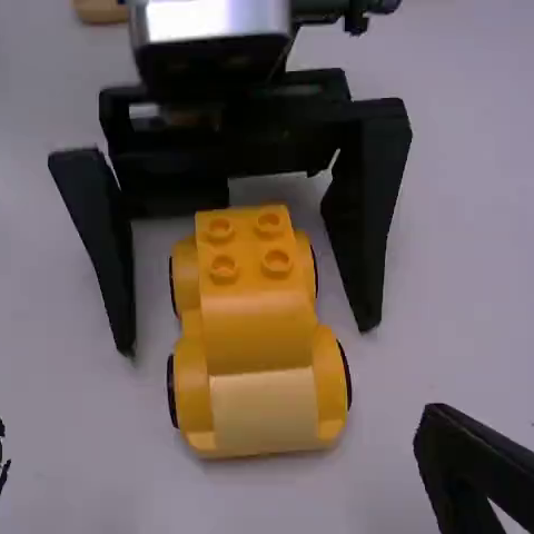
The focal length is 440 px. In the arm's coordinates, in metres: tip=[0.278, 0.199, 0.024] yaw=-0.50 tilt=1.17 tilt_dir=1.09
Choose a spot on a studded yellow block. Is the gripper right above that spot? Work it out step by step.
Studded yellow block: at (259, 381)
Where the gripper would land: (222, 502)
Gap right in the picture ≈ 0.013 m
Gap up in the picture ≈ 0.024 m
Picture right, in the arm's axes = (cos(yaw), sin(yaw)) = (cos(-0.50), sin(-0.50)) = (0.878, -0.479)
Picture up, in the arm's axes = (-sin(yaw), cos(yaw)) = (0.479, 0.878)
Move = gap right × picture right + gap up × picture up = 0.013 × (0.878, -0.479) + 0.024 × (0.479, 0.878) = (0.023, 0.015) m
Goal = tip + move = (0.278, 0.199) + (0.023, 0.015) = (0.301, 0.214) m
Distance to move = √(0.023² + 0.015²) = 0.027 m
Lined up (within 0.02 m)? 0.027 ≥ 0.02, so no
